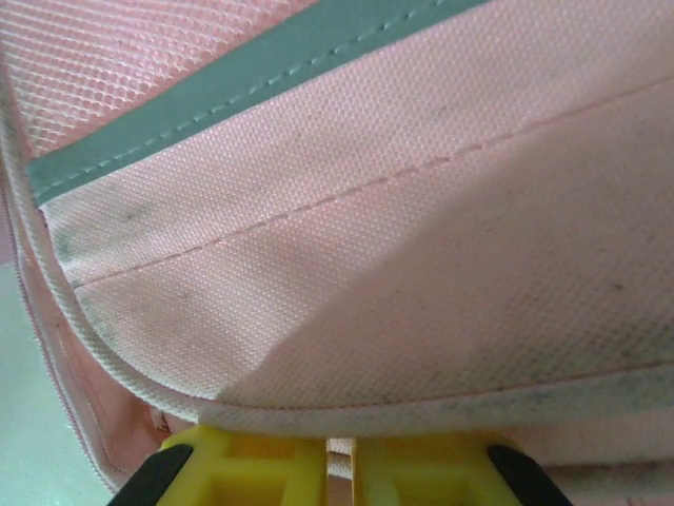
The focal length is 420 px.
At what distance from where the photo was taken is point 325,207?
0.067 m

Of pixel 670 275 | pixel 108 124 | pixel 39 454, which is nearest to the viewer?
pixel 670 275

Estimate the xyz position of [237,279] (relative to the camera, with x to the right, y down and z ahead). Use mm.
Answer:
(-17, 5, 72)

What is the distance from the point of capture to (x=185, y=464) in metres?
0.059

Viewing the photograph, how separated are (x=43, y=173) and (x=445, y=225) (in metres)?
0.085

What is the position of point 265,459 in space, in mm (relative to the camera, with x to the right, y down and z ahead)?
(-10, 30, 61)

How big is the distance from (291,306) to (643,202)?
53 mm

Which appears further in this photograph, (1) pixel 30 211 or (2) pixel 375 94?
(1) pixel 30 211

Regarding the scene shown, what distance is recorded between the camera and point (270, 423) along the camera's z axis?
0.070 m

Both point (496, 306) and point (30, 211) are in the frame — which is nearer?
point (496, 306)

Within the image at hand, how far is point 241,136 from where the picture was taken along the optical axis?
72 mm

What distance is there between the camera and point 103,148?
0.083 m

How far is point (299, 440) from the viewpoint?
0.065 meters

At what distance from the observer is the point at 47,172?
0.089 metres

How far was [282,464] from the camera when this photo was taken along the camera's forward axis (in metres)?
0.060

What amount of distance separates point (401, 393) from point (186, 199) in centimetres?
5.1

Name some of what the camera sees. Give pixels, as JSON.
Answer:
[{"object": "grey-green band", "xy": [263, 74]}]

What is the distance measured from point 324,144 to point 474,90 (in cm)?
2.4
